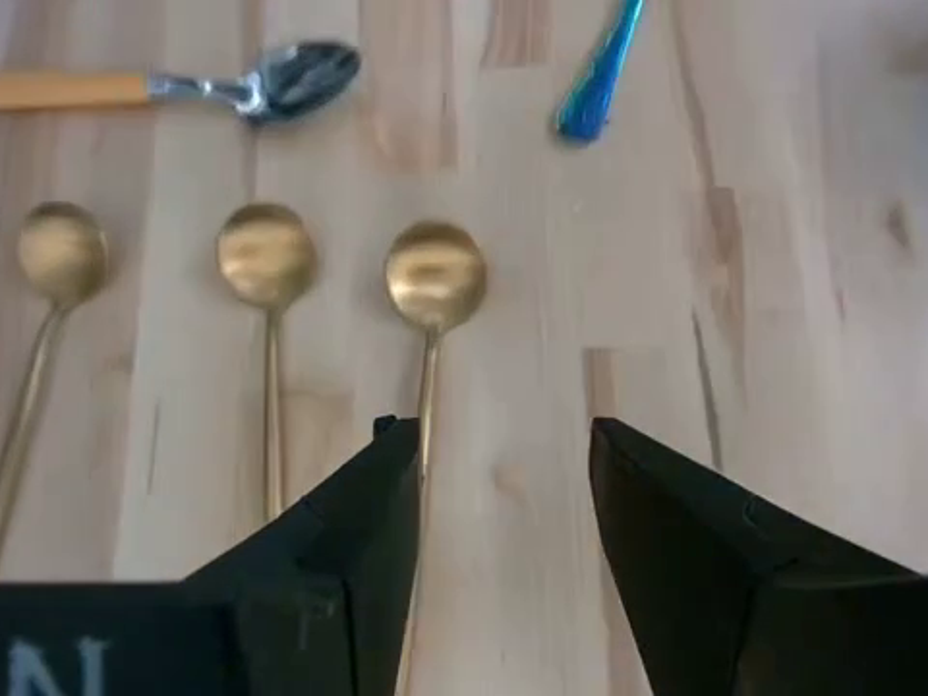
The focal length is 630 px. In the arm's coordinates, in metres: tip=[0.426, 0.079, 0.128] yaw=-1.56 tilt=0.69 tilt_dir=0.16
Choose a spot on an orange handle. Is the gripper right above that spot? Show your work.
Orange handle: at (6, 89)
Spot straight below the gripper: (530, 501)
Gap right in the image ≈ -0.229 m
Gap up in the image ≈ 0.177 m
Image right, in the arm's axes = (cos(yaw), sin(yaw)) = (cos(-1.56), sin(-1.56)) = (0.011, -1.000)
Image up, in the arm's axes = (-sin(yaw), cos(yaw)) = (1.000, 0.011)
Move = gap right × image right + gap up × image up = -0.229 × (0.011, -1.000) + 0.177 × (1.000, 0.011) = (0.174, 0.231) m
Goal = tip + move = (0.426, 0.079) + (0.174, 0.231) = (0.600, 0.310) m
Distance to move = √(0.174² + 0.231²) = 0.289 m
Lined up (within 0.02 m)? 0.289 ≥ 0.02, so no
